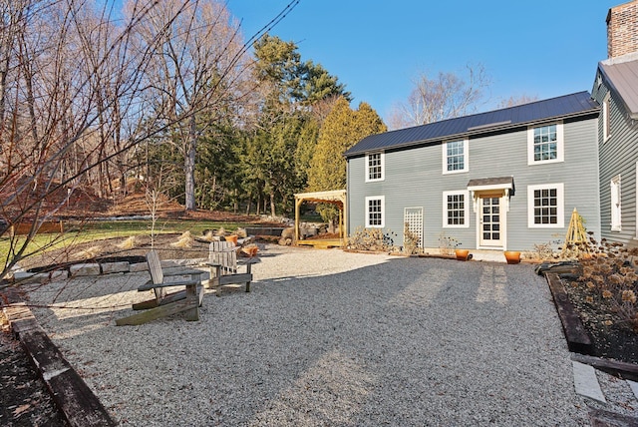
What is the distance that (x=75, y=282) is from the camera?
725 centimetres

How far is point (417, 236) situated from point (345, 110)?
9337 millimetres

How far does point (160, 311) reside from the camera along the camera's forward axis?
4473 millimetres

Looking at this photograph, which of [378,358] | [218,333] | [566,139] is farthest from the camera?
[566,139]

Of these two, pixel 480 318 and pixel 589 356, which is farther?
pixel 480 318

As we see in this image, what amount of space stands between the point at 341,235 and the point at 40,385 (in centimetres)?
1355

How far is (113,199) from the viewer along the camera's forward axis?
6.23 ft

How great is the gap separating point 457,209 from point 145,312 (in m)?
11.1

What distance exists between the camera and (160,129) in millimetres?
1337

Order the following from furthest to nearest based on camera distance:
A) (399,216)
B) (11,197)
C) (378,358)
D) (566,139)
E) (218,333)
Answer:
1. (399,216)
2. (566,139)
3. (218,333)
4. (378,358)
5. (11,197)

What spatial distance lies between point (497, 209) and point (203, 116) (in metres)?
12.4

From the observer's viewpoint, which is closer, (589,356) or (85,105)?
(85,105)

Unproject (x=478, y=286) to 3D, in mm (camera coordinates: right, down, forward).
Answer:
(3197, 1473, 6816)

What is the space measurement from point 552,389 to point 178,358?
339 centimetres

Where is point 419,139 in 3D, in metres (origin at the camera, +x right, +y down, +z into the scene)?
(4.00, -2.97, 13.55)

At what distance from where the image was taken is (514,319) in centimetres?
470

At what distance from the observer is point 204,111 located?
1498mm

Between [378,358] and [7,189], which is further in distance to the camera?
[378,358]

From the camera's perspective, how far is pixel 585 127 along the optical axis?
34.1 ft

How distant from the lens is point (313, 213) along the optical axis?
30.7 metres

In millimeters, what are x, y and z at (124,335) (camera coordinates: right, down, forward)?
(-2340, 1466, 4070)

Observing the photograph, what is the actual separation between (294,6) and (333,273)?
750 centimetres

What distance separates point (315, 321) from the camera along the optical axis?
465 cm
